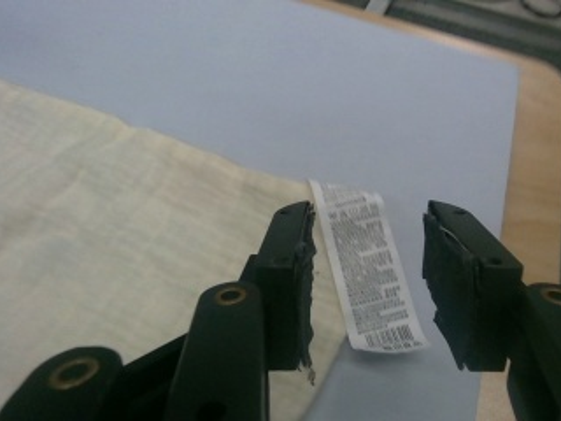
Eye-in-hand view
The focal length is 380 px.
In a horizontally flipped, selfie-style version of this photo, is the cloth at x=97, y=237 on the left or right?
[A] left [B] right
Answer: B
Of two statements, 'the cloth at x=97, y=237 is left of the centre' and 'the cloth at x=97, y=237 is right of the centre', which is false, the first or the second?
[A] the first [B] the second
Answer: B
